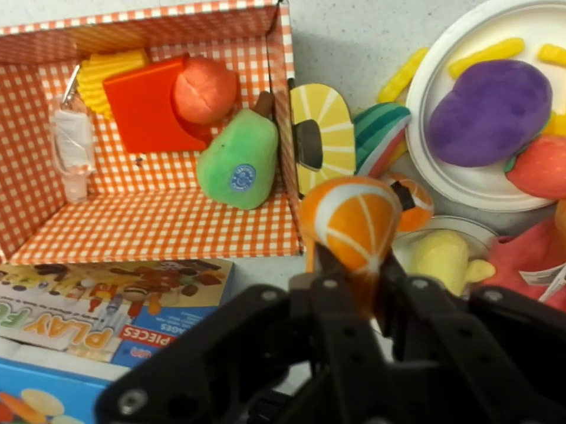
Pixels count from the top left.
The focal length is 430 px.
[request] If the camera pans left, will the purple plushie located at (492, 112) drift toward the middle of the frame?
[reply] no
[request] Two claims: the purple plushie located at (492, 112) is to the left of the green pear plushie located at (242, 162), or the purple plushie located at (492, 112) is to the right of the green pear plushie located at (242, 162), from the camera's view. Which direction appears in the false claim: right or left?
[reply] left
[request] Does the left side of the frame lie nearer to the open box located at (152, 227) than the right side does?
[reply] yes
